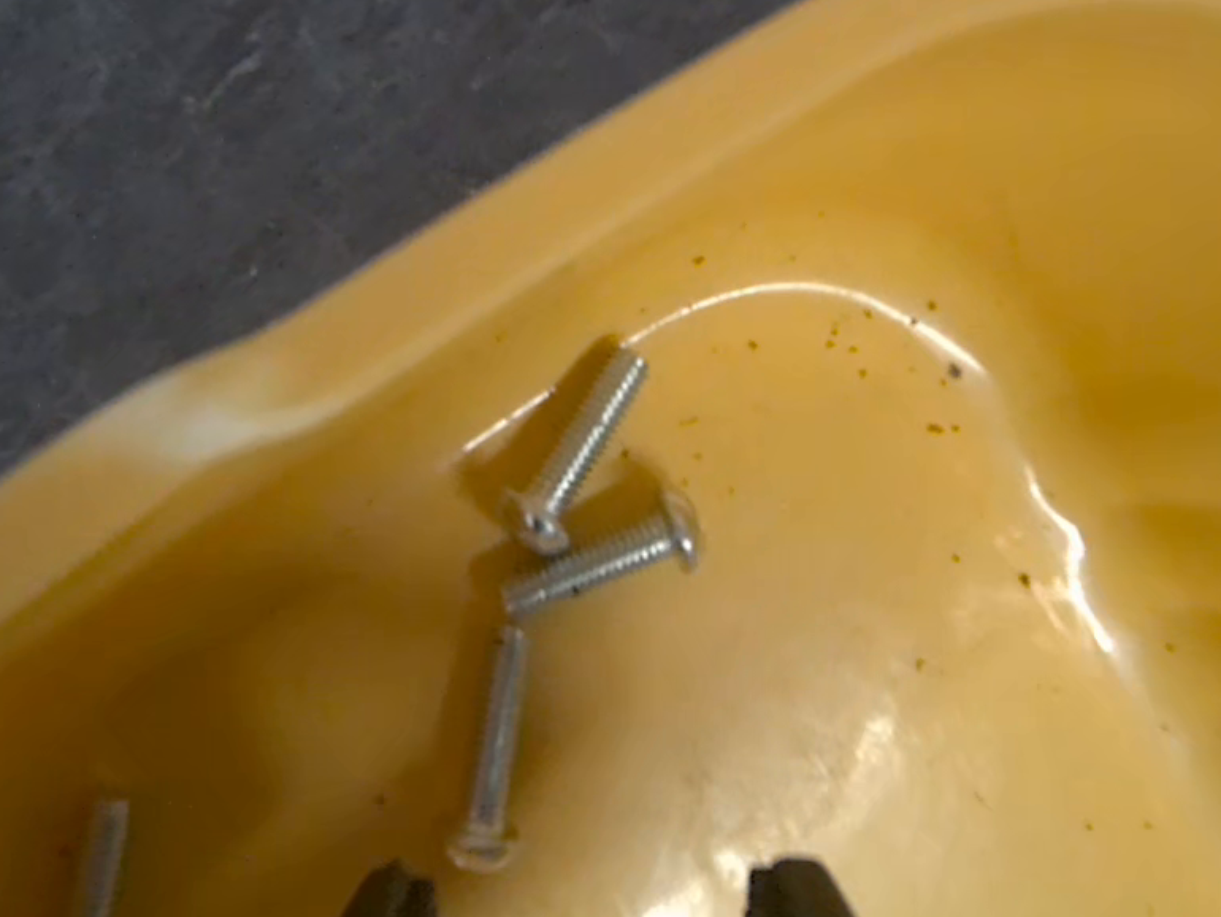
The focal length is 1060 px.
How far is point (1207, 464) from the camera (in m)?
0.120
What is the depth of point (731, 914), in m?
0.128
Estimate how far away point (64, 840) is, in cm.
11.1
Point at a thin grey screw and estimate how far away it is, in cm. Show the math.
Position in the image: (535, 508)
Opposite edges: (529, 546), (618, 344)
Apparent size = sqrt((618 - 529)^2 + (546 - 344)^2) = 221 px
Real size: about 2.4 cm
Depth = focal length * real size / apparent size = 1060 * 2.4 / 221 = 11.5 cm
